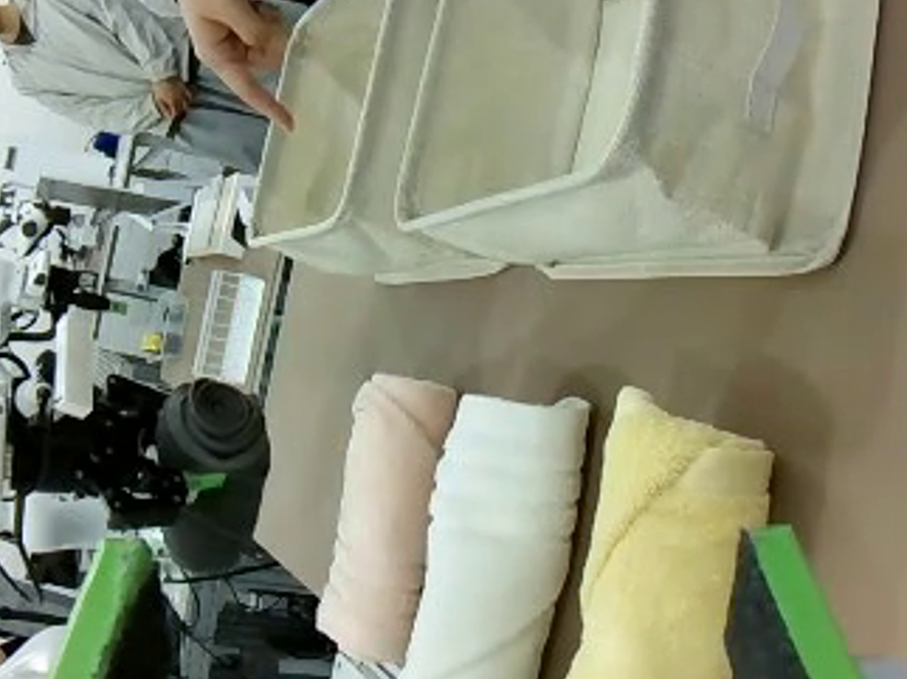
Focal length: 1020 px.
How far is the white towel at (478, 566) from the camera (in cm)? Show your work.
Real size ≈ 7.7 cm
Opposite edges: (430, 558), (561, 581)
Size in the image = √((561 - 430)² + (581 - 558)²) = 133 px
Depth = focal length · real size / size in the image = 1020 · 7.7 / 133 = 59.1 cm
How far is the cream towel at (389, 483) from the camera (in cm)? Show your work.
Real size ≈ 21.4 cm
Opposite edges: (357, 654), (410, 377)
Size in the image = √((410 - 357)² + (654 - 377)²) = 282 px
Depth = focal length · real size / size in the image = 1020 · 21.4 / 282 = 77.4 cm
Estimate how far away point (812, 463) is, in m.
0.444
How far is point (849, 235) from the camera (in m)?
0.453
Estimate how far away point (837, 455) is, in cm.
43.2
